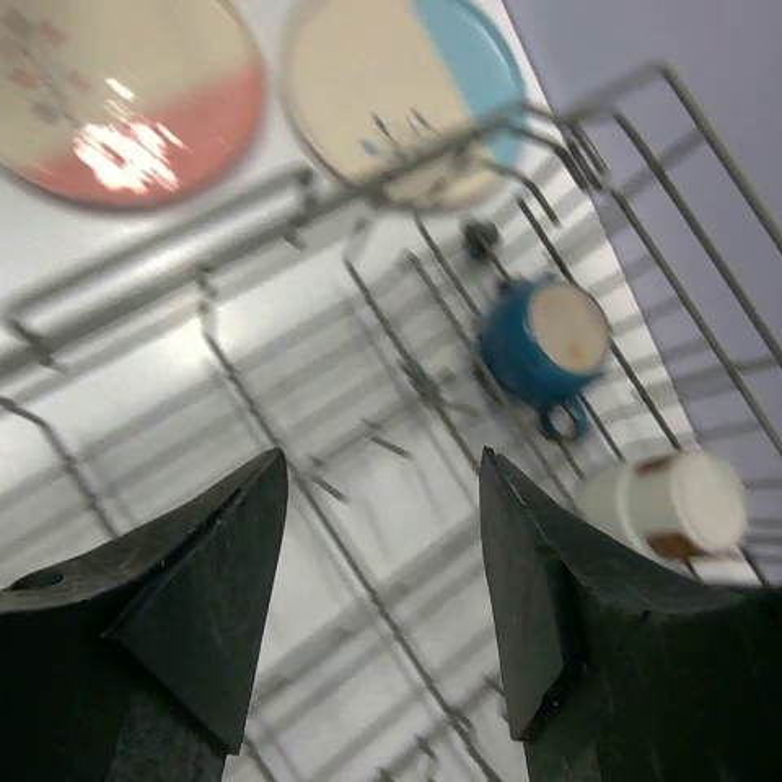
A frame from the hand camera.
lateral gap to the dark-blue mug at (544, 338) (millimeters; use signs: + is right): 90
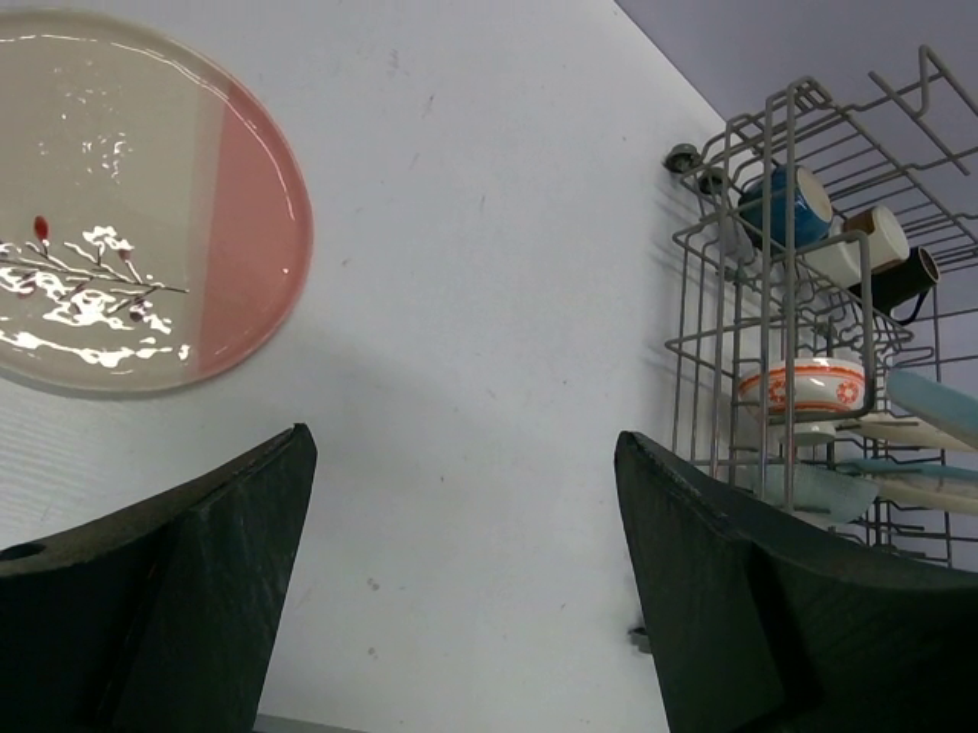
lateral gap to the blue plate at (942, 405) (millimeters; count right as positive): 242
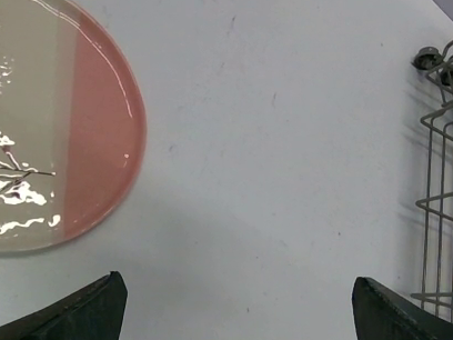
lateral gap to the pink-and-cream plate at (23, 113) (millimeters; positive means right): -168
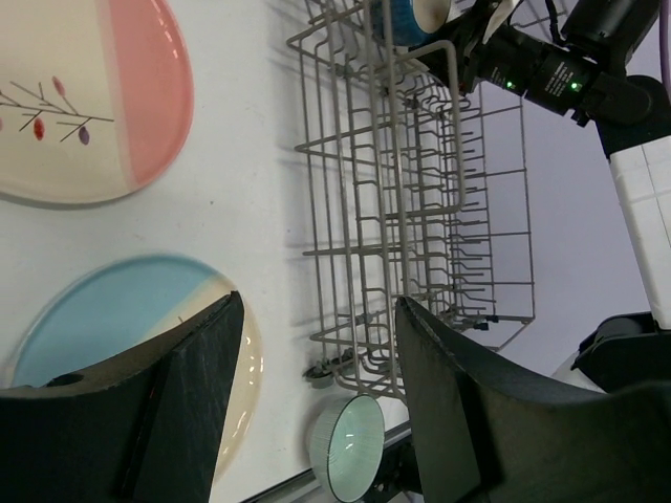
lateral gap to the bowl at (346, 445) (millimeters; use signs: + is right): 20
